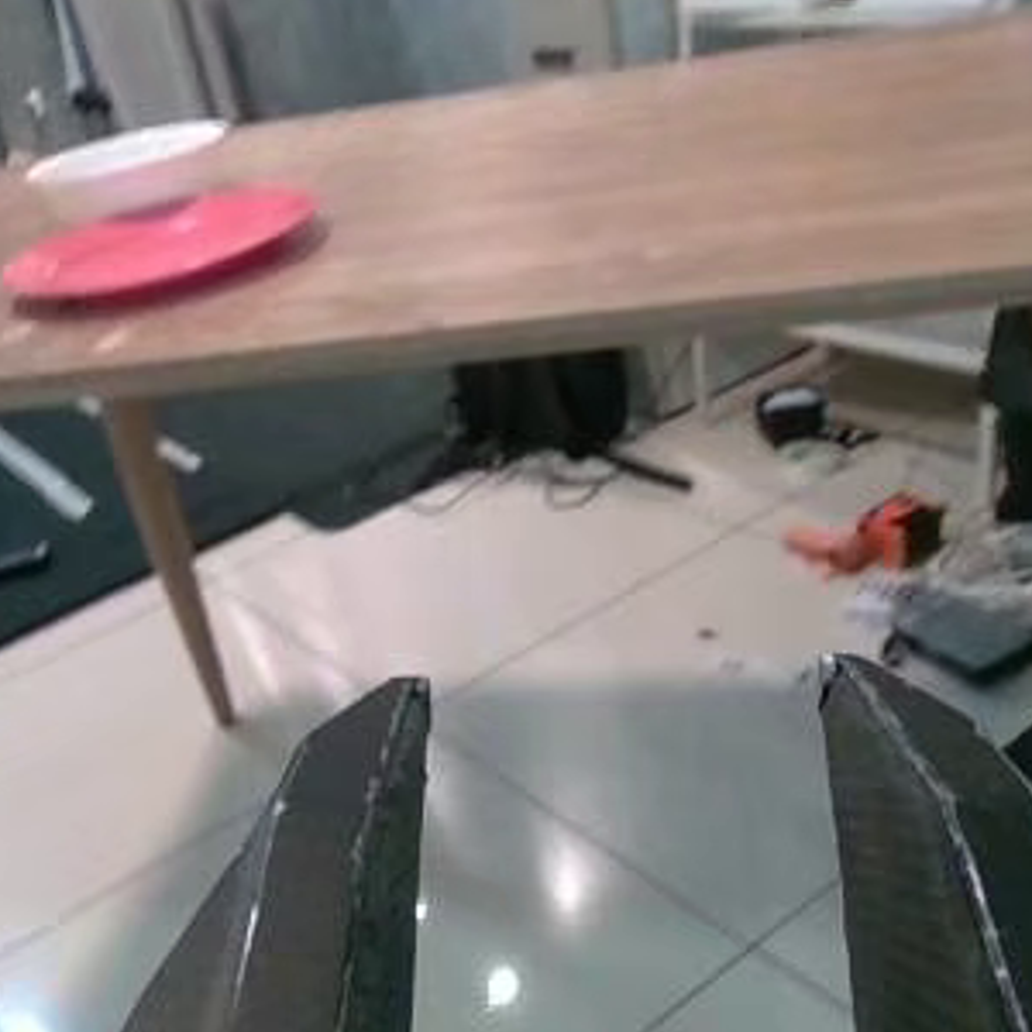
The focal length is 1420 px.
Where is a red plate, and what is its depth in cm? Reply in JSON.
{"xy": [218, 232], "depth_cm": 87.2}
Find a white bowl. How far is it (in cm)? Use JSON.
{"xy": [135, 170], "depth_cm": 100.2}
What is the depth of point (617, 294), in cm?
65.8
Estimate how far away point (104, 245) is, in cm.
89.6
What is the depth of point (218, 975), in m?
0.08
